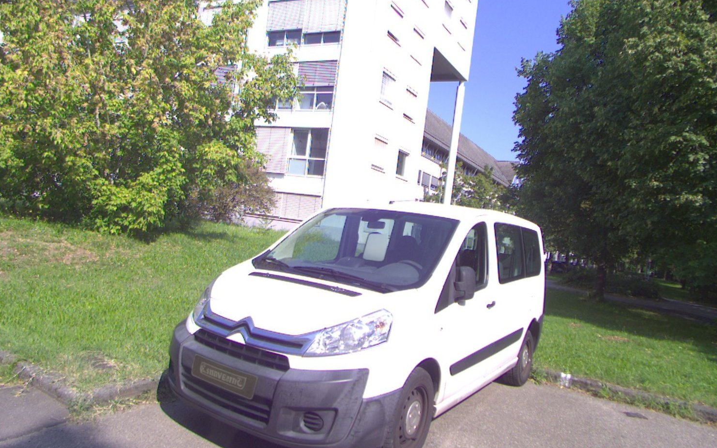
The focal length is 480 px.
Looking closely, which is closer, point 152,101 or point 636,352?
point 636,352

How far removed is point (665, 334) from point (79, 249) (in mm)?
12684

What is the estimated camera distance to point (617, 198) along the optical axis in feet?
44.2

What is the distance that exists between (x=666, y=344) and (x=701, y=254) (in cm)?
214

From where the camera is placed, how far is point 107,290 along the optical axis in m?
6.71

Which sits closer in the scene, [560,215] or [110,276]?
[110,276]

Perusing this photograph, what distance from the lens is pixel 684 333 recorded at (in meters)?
12.0

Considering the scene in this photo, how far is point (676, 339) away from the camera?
10.4 meters

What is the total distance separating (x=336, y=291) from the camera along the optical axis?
130 inches

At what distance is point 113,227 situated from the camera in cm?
995

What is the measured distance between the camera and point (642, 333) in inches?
433

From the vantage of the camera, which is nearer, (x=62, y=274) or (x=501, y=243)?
(x=501, y=243)

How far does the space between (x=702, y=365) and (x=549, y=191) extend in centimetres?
1178

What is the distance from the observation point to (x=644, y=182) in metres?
10.4

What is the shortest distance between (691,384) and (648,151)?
5705 millimetres

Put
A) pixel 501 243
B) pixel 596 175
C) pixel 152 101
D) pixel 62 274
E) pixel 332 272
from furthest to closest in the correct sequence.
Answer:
pixel 596 175, pixel 152 101, pixel 62 274, pixel 501 243, pixel 332 272

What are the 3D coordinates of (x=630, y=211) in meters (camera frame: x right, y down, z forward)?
(7.13, -0.32, 12.83)

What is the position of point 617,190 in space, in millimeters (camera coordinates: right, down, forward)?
(6841, -841, 12932)

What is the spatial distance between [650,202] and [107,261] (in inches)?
425

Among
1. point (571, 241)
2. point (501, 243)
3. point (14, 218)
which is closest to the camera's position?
point (501, 243)

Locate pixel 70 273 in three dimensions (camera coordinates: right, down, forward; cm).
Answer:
(-441, 73, 718)

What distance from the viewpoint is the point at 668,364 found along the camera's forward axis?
7.47 meters

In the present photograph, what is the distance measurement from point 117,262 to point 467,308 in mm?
6691
